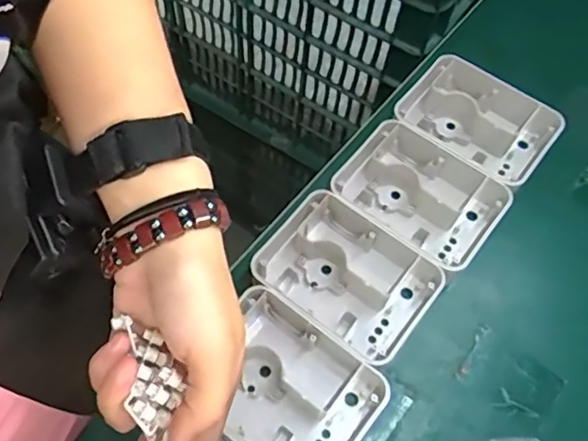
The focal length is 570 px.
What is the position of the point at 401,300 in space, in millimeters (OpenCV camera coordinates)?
(86, 65, 462)

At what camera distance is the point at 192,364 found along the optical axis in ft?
0.771

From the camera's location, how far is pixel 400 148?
20.29 inches

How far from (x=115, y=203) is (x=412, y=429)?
0.931ft

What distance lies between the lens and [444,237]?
492 mm

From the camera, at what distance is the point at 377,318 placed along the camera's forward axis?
454 mm

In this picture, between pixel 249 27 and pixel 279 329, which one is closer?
pixel 279 329

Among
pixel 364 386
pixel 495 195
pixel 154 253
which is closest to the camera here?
pixel 154 253

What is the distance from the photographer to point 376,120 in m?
0.507

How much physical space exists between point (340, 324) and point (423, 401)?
0.083 m

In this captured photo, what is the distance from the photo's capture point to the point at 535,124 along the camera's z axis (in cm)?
51.4

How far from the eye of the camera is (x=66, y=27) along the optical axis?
27.0cm

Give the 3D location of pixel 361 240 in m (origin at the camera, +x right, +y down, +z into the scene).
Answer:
(0.056, 0.017, 0.473)

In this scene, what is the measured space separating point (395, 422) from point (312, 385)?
0.066 m

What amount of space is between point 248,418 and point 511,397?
0.197 m

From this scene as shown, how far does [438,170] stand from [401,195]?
38 mm

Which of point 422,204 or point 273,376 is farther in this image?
point 422,204

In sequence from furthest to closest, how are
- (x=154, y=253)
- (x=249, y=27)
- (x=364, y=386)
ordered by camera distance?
(x=249, y=27) > (x=364, y=386) > (x=154, y=253)

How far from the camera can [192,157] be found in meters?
0.260

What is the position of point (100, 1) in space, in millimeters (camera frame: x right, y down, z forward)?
(-95, -107, 271)

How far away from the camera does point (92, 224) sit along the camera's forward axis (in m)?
0.275

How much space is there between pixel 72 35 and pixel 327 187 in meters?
0.250

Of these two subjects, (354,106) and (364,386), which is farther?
(354,106)
